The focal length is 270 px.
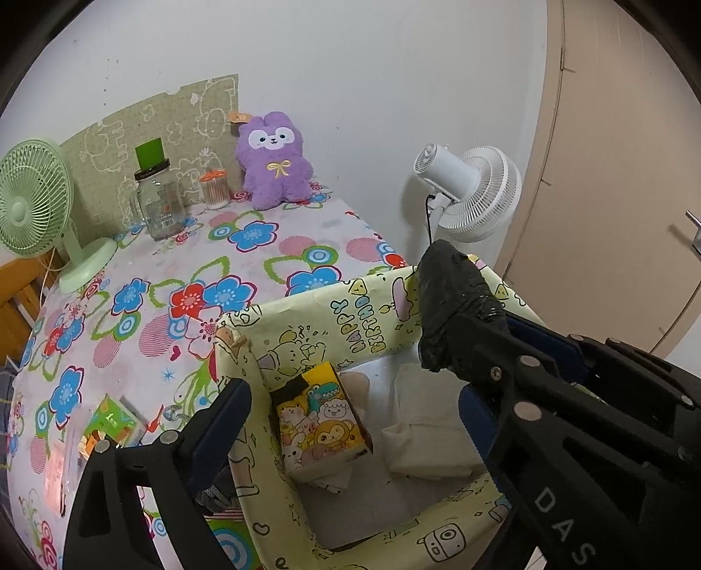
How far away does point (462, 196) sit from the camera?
23.69 inches

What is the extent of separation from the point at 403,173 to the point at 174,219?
0.609m

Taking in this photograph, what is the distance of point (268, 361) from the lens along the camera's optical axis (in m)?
0.174

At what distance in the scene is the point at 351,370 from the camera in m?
0.214

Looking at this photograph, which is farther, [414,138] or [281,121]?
[414,138]

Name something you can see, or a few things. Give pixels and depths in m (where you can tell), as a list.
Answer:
- yellow cartoon-print soft pack [322, 421]: 0.151 m
- purple plush bunny [274, 159]: 0.424 m
- floral tablecloth [197, 272]: 0.328 m
- green desk fan [34, 197]
- pale yellow patterned box [351, 315]: 0.176 m
- small orange-lidded jar [215, 189]: 0.445 m

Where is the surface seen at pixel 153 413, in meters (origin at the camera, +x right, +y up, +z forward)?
(-0.186, -0.100, 0.186)

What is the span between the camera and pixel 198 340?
249 mm

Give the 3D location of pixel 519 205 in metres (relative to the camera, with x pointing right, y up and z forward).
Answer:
(0.710, 0.431, 0.935)

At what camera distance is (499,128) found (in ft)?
2.304

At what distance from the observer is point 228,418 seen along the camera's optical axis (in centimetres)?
8.5

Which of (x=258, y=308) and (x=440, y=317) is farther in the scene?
(x=258, y=308)

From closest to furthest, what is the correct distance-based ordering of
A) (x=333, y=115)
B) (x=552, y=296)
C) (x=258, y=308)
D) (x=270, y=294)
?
1. (x=258, y=308)
2. (x=270, y=294)
3. (x=333, y=115)
4. (x=552, y=296)

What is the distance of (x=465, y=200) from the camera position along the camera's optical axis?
23.72 inches

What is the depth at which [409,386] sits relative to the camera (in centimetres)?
18.8

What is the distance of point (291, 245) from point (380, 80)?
50.3cm

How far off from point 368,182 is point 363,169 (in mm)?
41

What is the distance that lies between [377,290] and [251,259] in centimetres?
23.9
